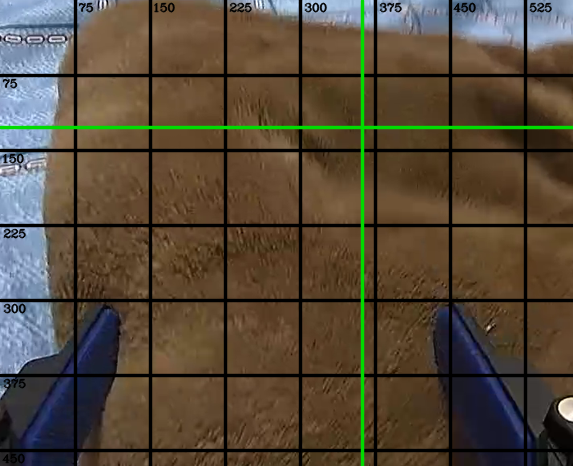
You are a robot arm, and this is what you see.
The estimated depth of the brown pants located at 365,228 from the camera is 14.0 cm.
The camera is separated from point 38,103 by 26.2 cm.
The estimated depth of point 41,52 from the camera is 29.0 cm.
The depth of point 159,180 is 13.0 cm.
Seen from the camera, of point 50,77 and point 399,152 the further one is point 50,77.
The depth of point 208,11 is 19.2 cm.
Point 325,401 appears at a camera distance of 11.0 cm.
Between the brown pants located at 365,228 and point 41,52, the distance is 27.0 cm.
